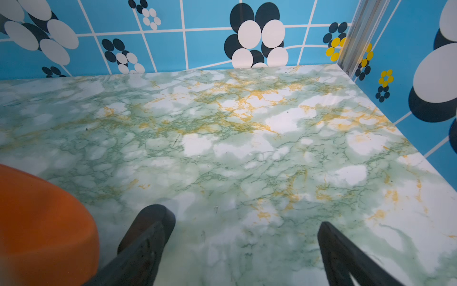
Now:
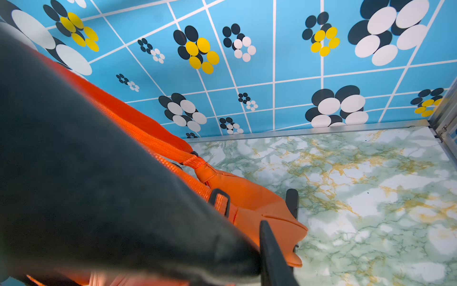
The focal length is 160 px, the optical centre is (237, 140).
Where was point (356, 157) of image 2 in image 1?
[276, 84]
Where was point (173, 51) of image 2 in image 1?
out of view
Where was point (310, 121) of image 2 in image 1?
[230, 59]
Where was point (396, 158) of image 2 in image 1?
[313, 84]
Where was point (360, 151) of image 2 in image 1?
[281, 80]
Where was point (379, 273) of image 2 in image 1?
[300, 188]
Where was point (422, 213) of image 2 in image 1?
[339, 123]
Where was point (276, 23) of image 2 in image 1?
out of view
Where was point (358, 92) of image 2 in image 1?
[278, 16]
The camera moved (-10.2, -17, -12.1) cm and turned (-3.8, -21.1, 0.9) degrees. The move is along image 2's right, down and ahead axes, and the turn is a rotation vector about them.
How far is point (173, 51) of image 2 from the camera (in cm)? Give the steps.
Same point in image 1: out of view, so can't triangulate
Depth by eye ≈ 41.5 cm
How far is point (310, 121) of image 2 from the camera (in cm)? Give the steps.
Same point in image 1: (230, 59)
Lens distortion: small, but non-square pixels can throw off triangulation
Depth by eye ≈ 50.3 cm
